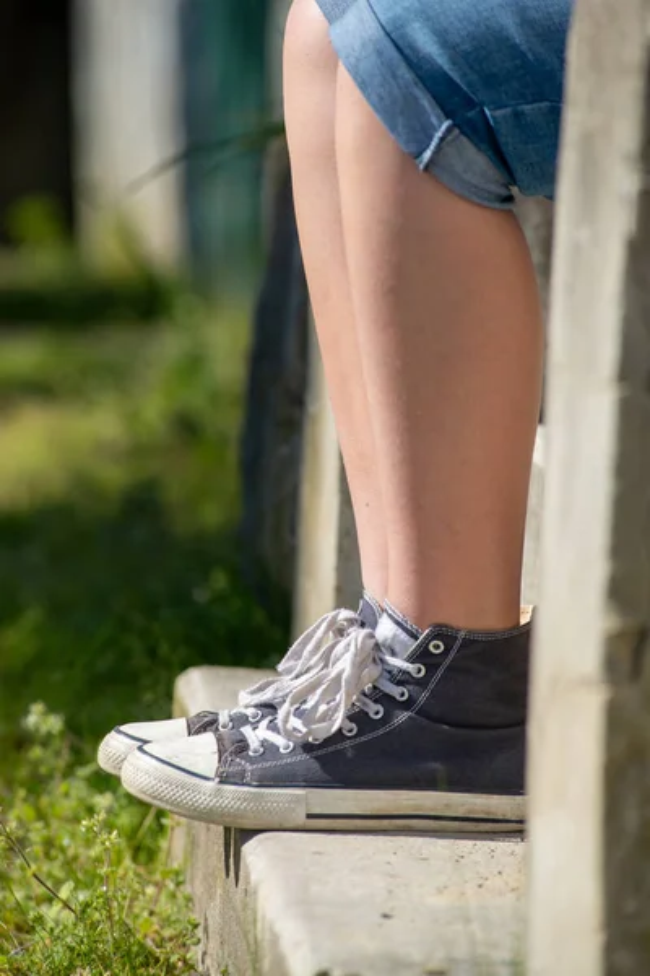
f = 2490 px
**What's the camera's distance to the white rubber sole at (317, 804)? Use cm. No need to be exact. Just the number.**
162

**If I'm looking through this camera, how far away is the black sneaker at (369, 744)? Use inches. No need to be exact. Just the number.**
64

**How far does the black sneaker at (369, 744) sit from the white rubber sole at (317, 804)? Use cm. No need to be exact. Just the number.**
5

